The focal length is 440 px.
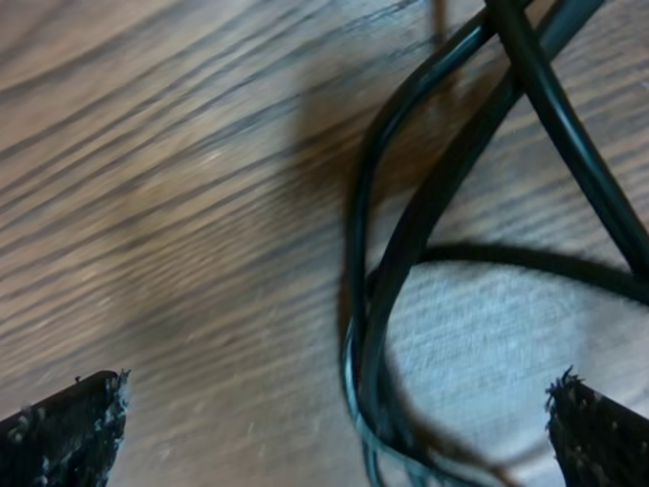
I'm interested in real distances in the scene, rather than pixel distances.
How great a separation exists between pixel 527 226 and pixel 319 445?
98 millimetres

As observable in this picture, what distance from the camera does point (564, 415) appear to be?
0.293 feet

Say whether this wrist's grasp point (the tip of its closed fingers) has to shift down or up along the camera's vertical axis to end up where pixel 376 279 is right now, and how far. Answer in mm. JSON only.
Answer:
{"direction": "up", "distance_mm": 24}

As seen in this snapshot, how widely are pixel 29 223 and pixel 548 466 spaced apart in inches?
7.08

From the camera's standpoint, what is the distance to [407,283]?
0.12 m

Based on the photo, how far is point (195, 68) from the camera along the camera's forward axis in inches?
4.34

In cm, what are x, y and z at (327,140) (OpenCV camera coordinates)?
(0.1, -2.6, 11.3)

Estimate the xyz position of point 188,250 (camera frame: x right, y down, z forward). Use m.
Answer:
(-0.039, 0.002, 0.128)

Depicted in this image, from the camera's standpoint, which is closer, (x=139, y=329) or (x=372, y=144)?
(x=372, y=144)

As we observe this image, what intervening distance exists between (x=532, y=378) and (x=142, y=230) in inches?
4.88

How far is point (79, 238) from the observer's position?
0.426 ft

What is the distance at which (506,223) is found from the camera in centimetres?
11.6

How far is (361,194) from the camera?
4.52 inches

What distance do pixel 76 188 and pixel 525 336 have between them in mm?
135

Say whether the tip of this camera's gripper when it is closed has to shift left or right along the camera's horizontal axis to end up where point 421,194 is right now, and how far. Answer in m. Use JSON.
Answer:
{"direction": "right", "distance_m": 0.021}

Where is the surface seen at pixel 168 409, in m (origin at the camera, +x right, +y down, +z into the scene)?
(-0.052, 0.055, 0.149)

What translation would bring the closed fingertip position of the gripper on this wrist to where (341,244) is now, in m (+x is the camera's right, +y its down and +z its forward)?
(0.002, -0.034, 0.027)

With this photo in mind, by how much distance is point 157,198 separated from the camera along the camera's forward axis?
4.85 inches

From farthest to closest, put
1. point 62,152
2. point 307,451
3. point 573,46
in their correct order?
point 307,451 → point 62,152 → point 573,46

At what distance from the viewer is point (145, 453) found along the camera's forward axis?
6.17 inches

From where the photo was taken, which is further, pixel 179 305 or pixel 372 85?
pixel 179 305

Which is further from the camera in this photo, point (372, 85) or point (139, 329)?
point (139, 329)

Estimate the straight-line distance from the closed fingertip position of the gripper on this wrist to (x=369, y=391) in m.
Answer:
0.04

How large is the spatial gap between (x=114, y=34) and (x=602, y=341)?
157 millimetres

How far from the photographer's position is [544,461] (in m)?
0.14

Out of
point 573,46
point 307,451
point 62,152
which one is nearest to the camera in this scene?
point 573,46

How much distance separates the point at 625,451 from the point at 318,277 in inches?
3.17
